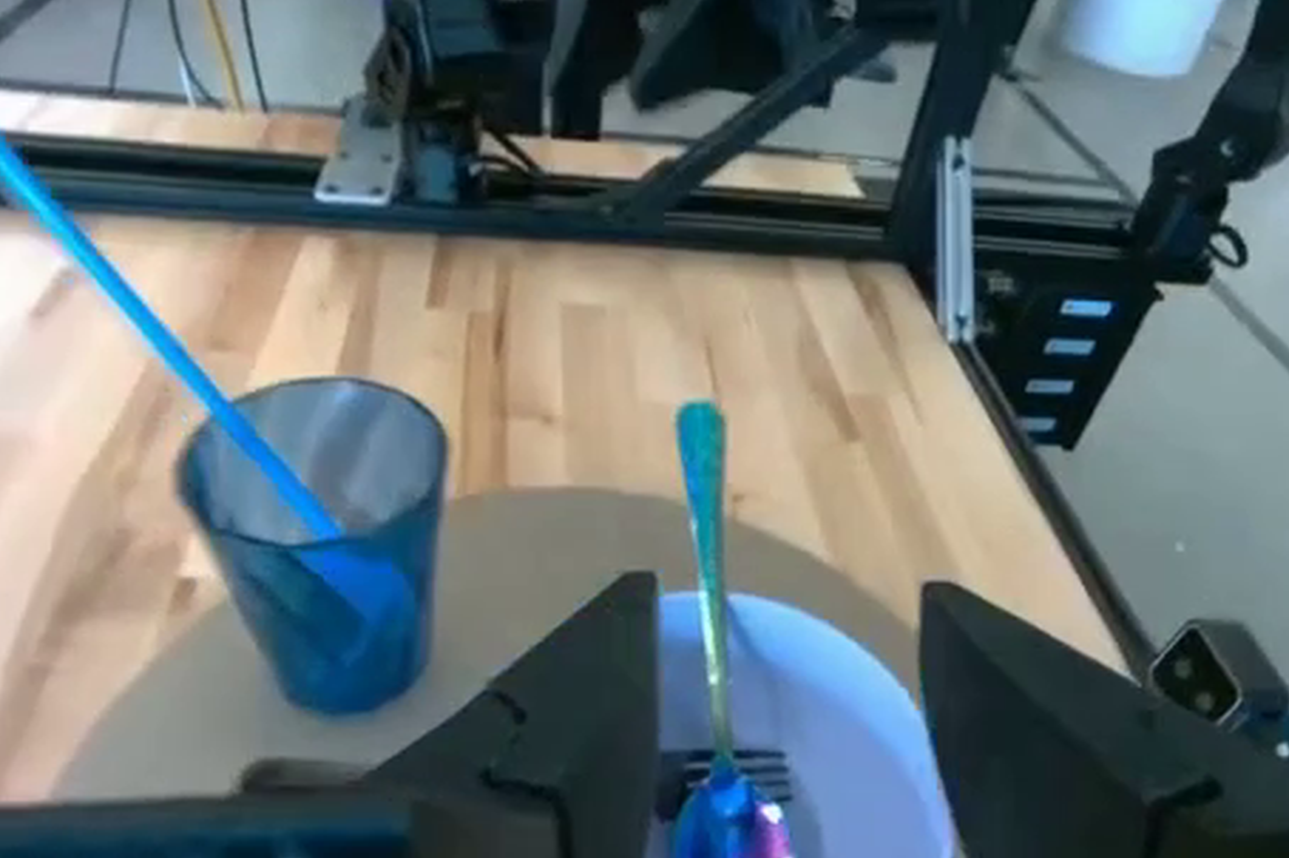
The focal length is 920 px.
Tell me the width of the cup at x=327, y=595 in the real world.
7 cm

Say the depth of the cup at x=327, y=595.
31 cm

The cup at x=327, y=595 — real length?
13 cm

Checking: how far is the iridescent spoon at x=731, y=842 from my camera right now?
31 cm

